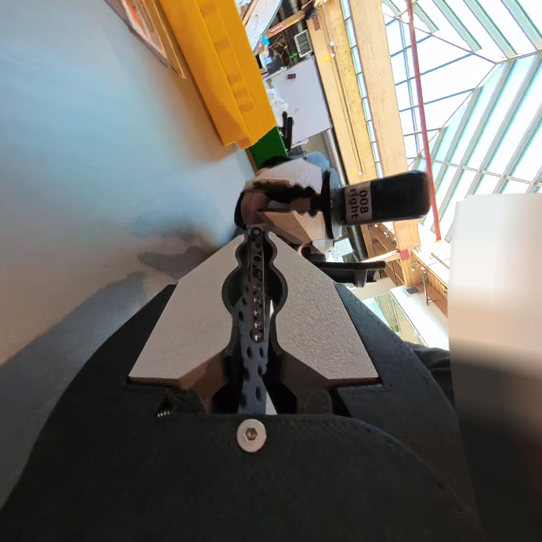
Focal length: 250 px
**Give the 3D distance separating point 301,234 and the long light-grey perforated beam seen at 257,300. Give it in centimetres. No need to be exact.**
7 centimeters

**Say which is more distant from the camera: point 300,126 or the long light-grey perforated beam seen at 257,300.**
point 300,126

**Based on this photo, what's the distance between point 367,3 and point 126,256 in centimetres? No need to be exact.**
692 centimeters

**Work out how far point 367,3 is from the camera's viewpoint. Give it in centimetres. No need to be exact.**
455 centimeters

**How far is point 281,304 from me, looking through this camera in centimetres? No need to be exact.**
9 centimeters

